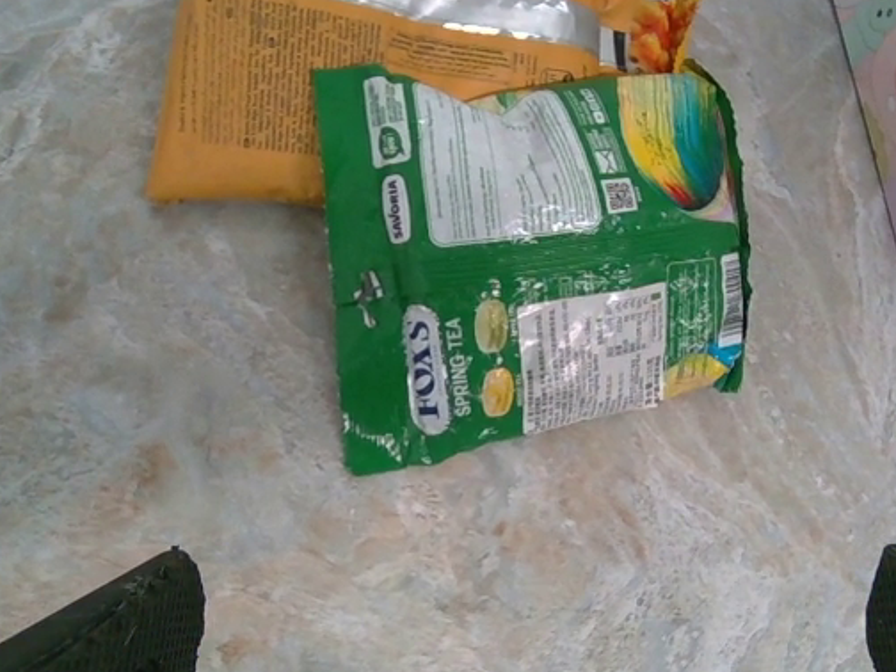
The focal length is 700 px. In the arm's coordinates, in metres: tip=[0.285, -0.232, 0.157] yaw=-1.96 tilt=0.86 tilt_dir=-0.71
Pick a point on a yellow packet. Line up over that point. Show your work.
Yellow packet: at (479, 6)
Spot straight below the gripper: (380, 583)
Gap right in the picture ≈ 0.016 m
Gap up in the picture ≈ 0.198 m
Picture right, in the arm's axes = (cos(yaw), sin(yaw)) = (cos(-1.96), sin(-1.96)) = (-0.379, -0.925)
Picture up, in the arm's axes = (-sin(yaw), cos(yaw)) = (0.925, -0.379)
Move = gap right × picture right + gap up × picture up = 0.016 × (-0.379, -0.925) + 0.198 × (0.925, -0.379) = (0.177, -0.090) m
New position = tip + move = (0.285, -0.232) + (0.177, -0.090) = (0.462, -0.322) m
Distance to move = √(0.177² + (-0.090)²) = 0.199 m
Lined up to begin with (within 0.02 m)? 0.199 ≥ 0.02, so no
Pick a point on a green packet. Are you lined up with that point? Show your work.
Green packet: at (541, 244)
Spot straight below the gripper: (380, 583)
Gap right in the picture ≈ 0.040 m
Gap up in the picture ≈ 0.106 m
Picture right, in the arm's axes = (cos(yaw), sin(yaw)) = (cos(-1.96), sin(-1.96)) = (-0.379, -0.925)
Picture up, in the arm's axes = (-sin(yaw), cos(yaw)) = (0.925, -0.379)
Move = gap right × picture right + gap up × picture up = 0.040 × (-0.379, -0.925) + 0.106 × (0.925, -0.379) = (0.083, -0.077) m
New position = tip + move = (0.285, -0.232) + (0.083, -0.077) = (0.368, -0.309) m
Distance to move = √(0.083² + (-0.077)²) = 0.113 m
Lined up (within 0.02 m)? 0.113 ≥ 0.02, so no
